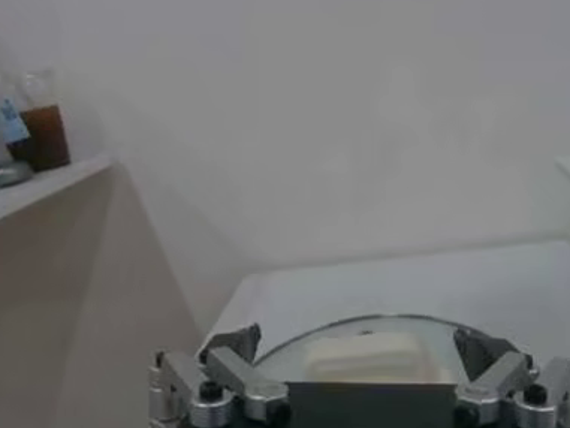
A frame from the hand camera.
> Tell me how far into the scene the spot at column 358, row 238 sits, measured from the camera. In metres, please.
~0.676 metres.
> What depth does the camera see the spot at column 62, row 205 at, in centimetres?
~77.5 centimetres.
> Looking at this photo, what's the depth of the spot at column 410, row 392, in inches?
~6.0 inches.
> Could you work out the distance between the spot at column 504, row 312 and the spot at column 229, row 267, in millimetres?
~399 millimetres.
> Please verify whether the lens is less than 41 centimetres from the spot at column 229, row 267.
No.
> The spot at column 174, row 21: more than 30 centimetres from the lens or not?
Yes.
